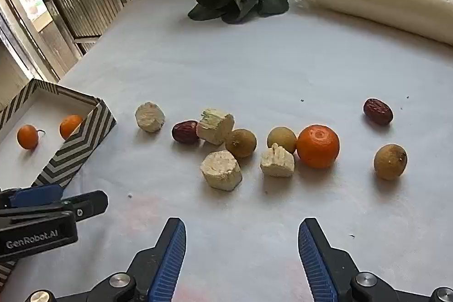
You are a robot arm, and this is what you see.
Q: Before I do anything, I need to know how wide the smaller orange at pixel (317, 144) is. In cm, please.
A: 3.3cm.
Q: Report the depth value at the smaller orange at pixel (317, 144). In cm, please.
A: 20.2cm.
